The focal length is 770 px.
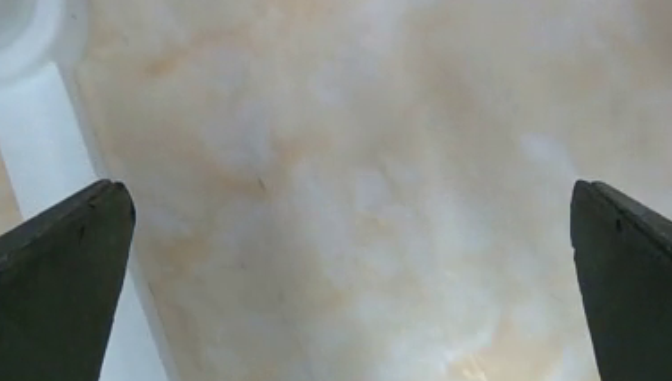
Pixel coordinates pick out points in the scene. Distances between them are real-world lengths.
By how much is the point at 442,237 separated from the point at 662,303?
7.01 inches

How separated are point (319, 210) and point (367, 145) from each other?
0.030 meters

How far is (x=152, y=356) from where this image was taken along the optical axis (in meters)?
0.286

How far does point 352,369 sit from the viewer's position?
0.939 ft

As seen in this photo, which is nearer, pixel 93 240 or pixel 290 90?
pixel 93 240

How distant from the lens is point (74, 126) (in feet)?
0.925

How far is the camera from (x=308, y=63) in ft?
0.956

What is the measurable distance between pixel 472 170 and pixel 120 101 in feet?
0.447

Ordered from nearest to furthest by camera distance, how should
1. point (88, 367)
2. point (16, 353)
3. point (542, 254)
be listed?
point (16, 353), point (88, 367), point (542, 254)

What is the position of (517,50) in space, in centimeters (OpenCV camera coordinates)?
(6.8, -5.3, 28.7)

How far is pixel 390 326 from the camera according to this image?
0.286 meters

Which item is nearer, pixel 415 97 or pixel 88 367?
pixel 88 367

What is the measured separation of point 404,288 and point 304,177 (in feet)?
0.179

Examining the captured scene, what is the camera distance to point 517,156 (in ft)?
0.936

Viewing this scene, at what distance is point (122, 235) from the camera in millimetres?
152

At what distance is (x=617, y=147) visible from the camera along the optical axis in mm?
283

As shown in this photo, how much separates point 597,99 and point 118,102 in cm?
18.1

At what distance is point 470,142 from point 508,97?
0.072 ft

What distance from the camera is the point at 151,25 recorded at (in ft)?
0.970

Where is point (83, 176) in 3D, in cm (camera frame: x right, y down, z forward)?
(-9.2, -0.6, 28.4)

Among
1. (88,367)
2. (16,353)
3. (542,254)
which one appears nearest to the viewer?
(16,353)

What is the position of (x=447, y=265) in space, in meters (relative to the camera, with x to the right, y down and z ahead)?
(0.041, 0.027, 0.285)

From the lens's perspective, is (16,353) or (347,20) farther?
(347,20)
